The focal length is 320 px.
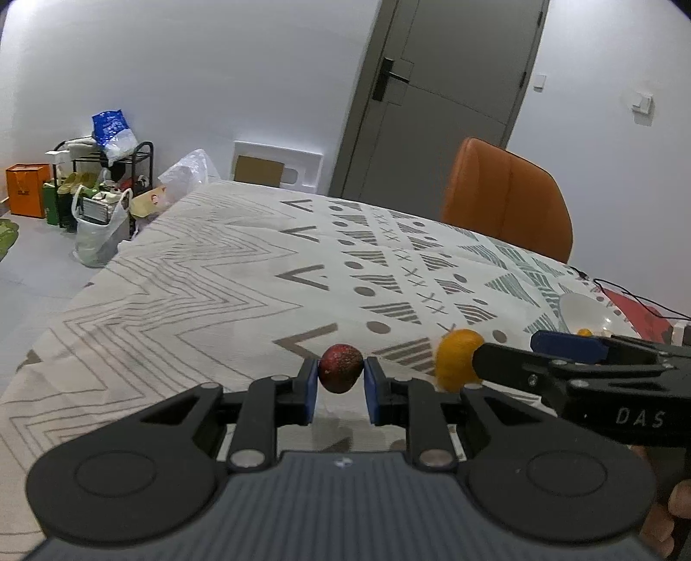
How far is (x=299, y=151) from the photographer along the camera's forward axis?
147.9cm

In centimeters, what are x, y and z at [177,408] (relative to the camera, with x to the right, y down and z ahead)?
(-4.8, 3.5, 8.0)

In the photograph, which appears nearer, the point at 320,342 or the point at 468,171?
the point at 320,342

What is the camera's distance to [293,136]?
145.8cm

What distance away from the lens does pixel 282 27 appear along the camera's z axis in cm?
112.6

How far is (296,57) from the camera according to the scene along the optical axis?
4.022ft

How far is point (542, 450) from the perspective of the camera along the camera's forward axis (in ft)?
0.178

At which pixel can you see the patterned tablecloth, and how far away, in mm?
(242, 276), 250 mm

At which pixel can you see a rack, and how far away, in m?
(99, 173), 1.288 m

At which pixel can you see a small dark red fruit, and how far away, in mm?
[340,368], 137 mm

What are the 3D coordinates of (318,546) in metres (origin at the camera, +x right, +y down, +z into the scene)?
(-0.004, 0.039, 0.037)

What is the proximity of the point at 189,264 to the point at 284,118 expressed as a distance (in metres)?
1.422

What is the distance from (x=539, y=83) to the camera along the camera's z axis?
3.903 ft

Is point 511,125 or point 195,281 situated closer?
point 195,281

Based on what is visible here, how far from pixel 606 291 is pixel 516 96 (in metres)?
1.406

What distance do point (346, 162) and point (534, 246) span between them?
106.2 cm

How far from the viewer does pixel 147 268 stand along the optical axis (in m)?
0.225

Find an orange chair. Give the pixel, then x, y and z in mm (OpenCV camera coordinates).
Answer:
[505, 199], at (430, -235, 745)

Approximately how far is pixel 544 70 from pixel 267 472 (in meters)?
1.918

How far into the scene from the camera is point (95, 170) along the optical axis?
50.39 inches
